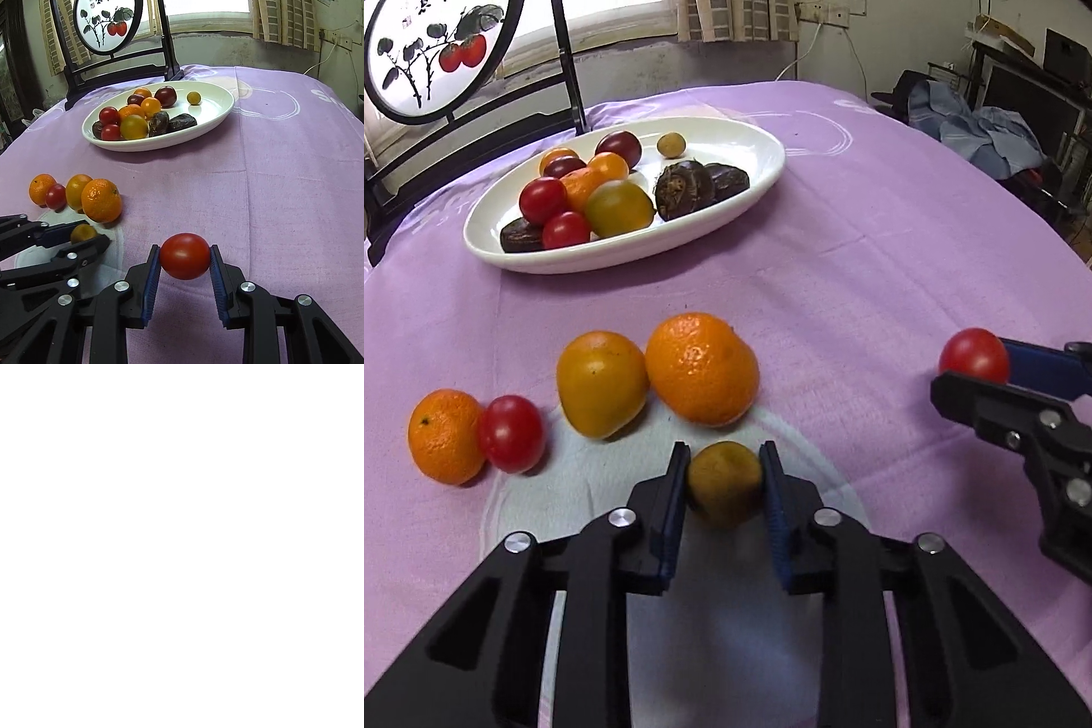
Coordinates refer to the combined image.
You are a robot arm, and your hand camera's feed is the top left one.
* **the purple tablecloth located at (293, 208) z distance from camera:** 16.3 centimetres.
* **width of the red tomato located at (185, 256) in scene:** 3.1 centimetres.
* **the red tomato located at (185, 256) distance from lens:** 10.6 centimetres.
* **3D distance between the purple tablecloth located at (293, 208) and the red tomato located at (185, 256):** 12.1 centimetres.
